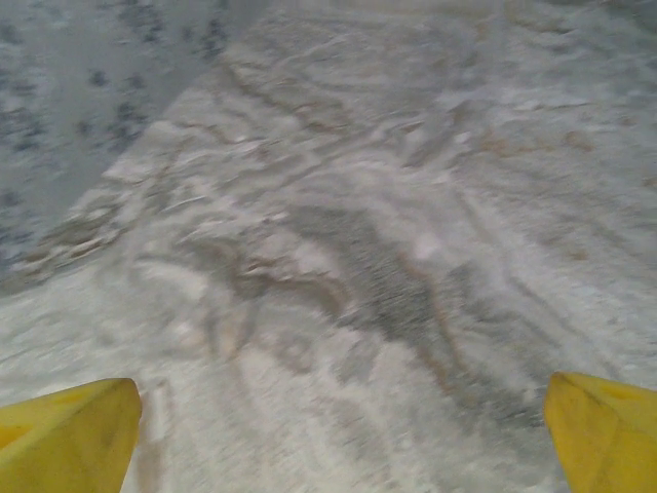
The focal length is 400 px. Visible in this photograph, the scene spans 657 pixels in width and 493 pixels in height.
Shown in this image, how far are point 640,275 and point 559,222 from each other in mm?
39

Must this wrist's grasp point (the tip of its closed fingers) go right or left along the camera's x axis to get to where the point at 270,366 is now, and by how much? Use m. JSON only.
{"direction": "left", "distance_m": 0.024}

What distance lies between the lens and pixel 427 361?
15.8 centimetres

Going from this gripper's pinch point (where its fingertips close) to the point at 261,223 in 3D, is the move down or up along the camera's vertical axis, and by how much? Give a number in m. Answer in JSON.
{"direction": "up", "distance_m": 0.046}

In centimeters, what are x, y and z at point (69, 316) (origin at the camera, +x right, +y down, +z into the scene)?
(-11.4, 3.1, 17.7)

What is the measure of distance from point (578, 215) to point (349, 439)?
0.488 feet

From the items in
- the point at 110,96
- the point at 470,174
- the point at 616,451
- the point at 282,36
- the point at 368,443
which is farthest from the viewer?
the point at 282,36

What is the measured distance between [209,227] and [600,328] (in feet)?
0.584

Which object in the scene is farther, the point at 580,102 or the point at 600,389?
the point at 580,102

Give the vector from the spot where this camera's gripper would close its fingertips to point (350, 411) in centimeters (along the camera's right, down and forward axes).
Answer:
(0.7, 2.7, 5.7)

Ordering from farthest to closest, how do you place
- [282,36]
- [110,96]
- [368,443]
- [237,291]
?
[282,36] → [110,96] → [237,291] → [368,443]

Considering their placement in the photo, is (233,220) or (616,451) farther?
(233,220)

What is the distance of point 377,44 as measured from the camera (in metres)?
0.280

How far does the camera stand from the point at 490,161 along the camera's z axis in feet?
0.703

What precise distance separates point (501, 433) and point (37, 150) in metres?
0.273

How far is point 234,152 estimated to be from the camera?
228 millimetres

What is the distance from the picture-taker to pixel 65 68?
0.230m

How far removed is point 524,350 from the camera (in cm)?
15.8

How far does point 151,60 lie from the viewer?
277 millimetres

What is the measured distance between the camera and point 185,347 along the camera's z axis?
167 mm

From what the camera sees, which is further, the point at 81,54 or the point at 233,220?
the point at 81,54

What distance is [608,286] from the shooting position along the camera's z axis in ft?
0.562

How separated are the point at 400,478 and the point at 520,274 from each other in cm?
9.8

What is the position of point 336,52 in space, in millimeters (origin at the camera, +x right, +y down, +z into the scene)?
(7, -134, 277)

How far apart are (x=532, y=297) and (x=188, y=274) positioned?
153mm

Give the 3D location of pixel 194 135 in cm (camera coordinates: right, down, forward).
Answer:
(-7.8, -6.6, 23.8)

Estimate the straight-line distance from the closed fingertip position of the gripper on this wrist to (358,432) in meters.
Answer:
0.063
